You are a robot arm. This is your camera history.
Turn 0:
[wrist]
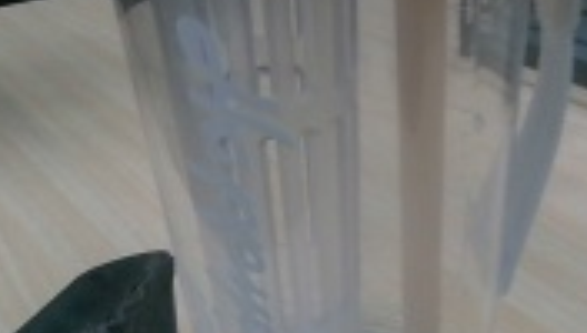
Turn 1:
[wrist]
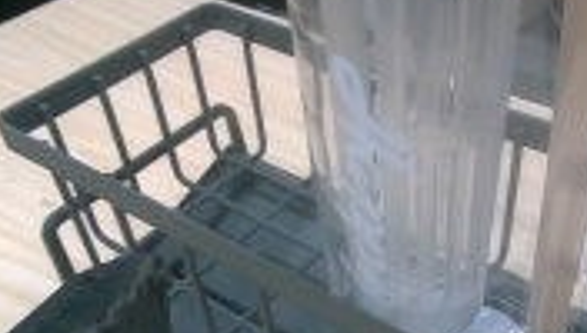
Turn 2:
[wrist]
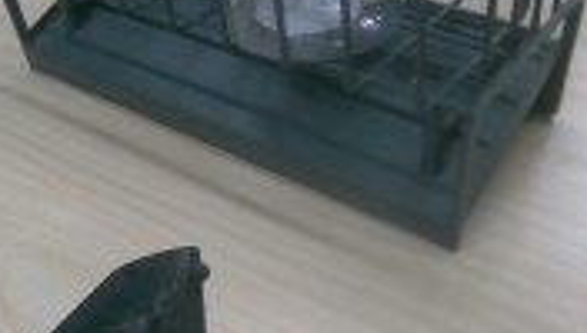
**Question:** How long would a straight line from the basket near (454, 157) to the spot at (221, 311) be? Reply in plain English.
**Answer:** About 98mm, straight-line.

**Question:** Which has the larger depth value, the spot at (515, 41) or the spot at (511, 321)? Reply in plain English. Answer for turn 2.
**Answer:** Looks like the spot at (515, 41).

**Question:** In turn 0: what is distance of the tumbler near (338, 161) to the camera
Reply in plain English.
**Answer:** Estimated at 126mm.

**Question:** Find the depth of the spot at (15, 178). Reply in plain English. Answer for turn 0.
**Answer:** Close to 316mm.

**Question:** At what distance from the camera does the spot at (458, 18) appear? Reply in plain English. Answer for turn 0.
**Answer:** Depth: 118mm.

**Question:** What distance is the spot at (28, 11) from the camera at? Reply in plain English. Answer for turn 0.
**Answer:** I'd say 523mm.

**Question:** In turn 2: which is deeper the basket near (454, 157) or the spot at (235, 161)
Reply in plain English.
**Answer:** The spot at (235, 161) lies farther out.

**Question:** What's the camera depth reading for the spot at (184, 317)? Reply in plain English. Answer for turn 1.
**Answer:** That's 267mm.

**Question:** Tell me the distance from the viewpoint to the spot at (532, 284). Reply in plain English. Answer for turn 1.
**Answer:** Depth: 127mm.

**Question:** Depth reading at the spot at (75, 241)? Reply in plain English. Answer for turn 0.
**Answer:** Estimated at 269mm.

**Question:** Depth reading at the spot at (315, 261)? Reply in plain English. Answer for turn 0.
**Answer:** The depth is 135mm.

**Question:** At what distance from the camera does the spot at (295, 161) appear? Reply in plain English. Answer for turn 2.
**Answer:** I'd estimate 280mm.

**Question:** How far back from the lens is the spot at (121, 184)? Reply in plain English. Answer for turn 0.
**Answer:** Looks like 304mm.

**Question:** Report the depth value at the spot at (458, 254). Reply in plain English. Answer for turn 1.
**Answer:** Looks like 128mm.

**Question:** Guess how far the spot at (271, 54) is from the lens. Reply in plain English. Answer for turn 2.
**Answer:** About 263mm.

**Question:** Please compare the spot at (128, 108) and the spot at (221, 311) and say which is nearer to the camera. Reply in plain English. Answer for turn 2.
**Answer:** I'd say the spot at (221, 311).

